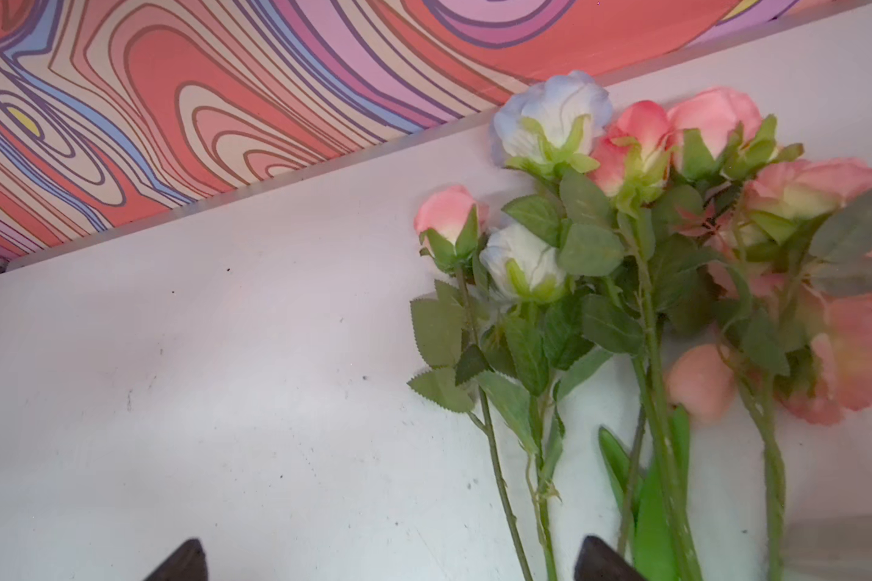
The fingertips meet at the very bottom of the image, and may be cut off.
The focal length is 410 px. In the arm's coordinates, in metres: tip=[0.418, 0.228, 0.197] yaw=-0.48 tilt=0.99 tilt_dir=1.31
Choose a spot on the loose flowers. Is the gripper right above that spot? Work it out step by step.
Loose flowers: pixel (646, 247)
Spot straight below the gripper: (486, 563)
Gap right in the image ≈ 0.123 m
Gap up in the image ≈ 0.167 m
Image right, in the arm's axes = (cos(yaw), sin(yaw)) = (cos(-0.48), sin(-0.48)) = (0.887, -0.462)
Image up, in the arm's axes = (-sin(yaw), cos(yaw)) = (0.462, 0.887)
Move = gap right × image right + gap up × image up = 0.123 × (0.887, -0.462) + 0.167 × (0.462, 0.887) = (0.186, 0.091) m
Goal = tip + move = (0.418, 0.228) + (0.186, 0.091) = (0.604, 0.319) m
Distance to move = √(0.186² + 0.091²) = 0.207 m
Lined up (within 0.02 m)? 0.207 ≥ 0.02, so no
